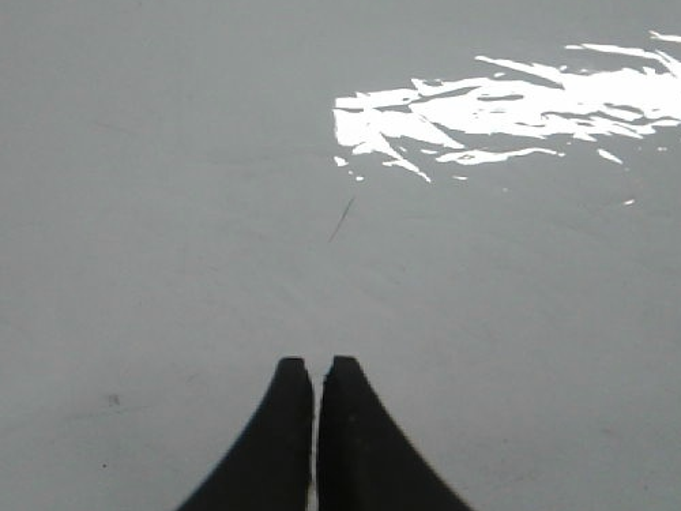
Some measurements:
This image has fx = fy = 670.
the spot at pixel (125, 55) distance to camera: 23.7 centimetres.
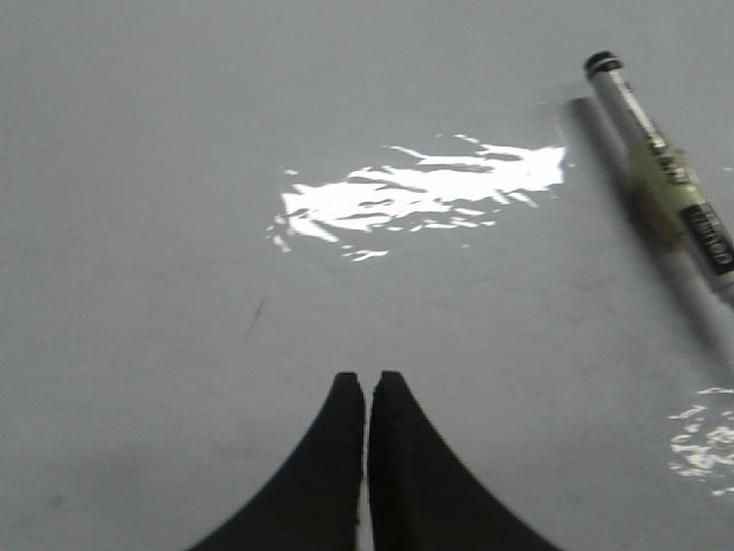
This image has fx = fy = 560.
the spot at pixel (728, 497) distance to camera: 20.5 centimetres.
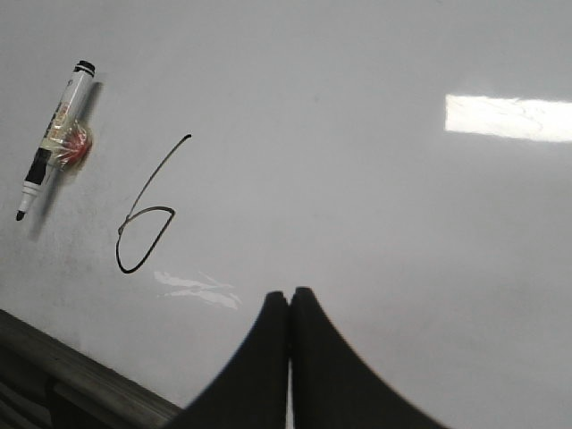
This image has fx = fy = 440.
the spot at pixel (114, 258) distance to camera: 31.9 centimetres.
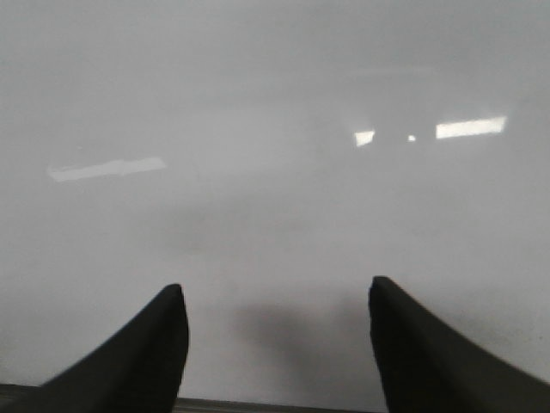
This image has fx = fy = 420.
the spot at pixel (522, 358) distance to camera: 16.4 centimetres.
